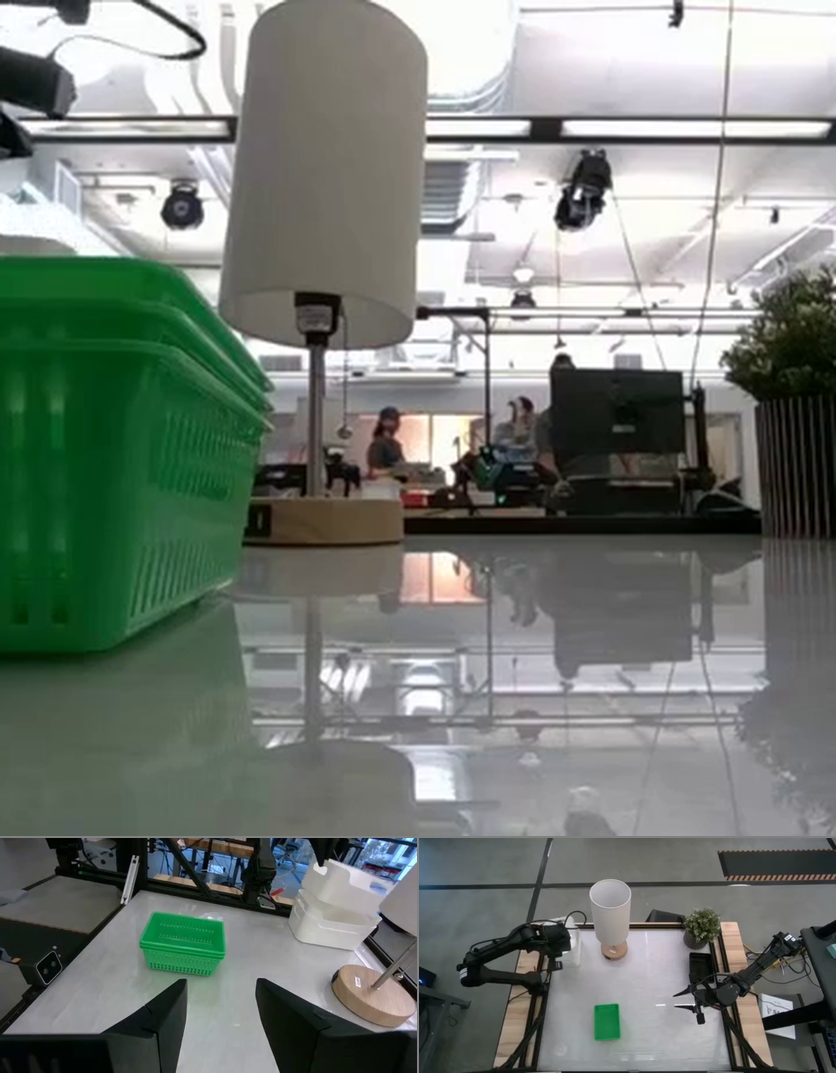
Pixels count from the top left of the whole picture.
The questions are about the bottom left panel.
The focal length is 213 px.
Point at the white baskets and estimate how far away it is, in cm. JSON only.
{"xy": [333, 909], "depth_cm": 53.6}
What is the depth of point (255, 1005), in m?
0.379
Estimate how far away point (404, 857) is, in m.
3.303
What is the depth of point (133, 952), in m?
0.441
